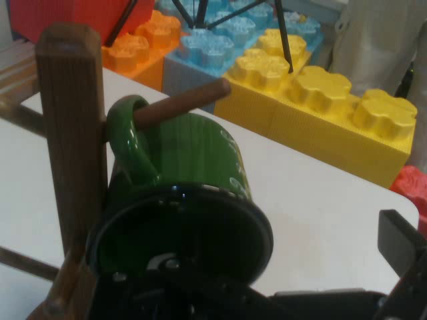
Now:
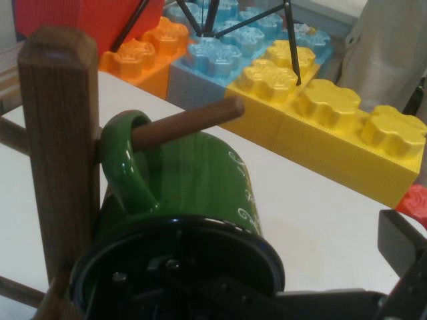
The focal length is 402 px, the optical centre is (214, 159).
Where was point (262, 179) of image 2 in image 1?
[257, 164]
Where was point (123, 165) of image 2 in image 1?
[128, 142]
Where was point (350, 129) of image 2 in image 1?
[342, 114]
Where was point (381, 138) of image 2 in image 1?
[372, 121]
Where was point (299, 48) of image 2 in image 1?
[290, 36]
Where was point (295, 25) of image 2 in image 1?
[285, 13]
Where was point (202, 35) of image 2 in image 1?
[194, 27]
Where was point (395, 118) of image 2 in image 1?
[385, 101]
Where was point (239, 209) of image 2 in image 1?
[231, 178]
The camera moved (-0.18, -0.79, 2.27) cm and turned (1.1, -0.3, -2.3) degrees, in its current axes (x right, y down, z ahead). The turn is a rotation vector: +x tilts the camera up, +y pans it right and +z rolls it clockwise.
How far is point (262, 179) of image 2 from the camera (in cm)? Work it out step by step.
In image 1: (257, 164)
Lens distortion: small
Corrected for the turn = (257, 164) rotated by (-1.1, 0.3, 2.3) degrees = (259, 173)
Shift in y = 173 - 179 = -6 px, too small to triangulate
Depth ~ 57.4 cm
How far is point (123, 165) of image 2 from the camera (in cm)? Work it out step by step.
In image 1: (128, 142)
Lens distortion: small
Corrected for the turn = (128, 142) rotated by (-1.1, 0.3, 2.3) degrees = (131, 146)
Shift in y = 146 - 165 = -19 px
Pixels from centre = 146 - 159 = -13 px
Depth = (focal length * move down - pixels from centre * move ahead) / shift = (402 * (-0.79) - (-13) * 2.27) / (-19) = (-317.58 - (-29.51)) / (-19) = -288.07 / (-19) = 15.2 cm
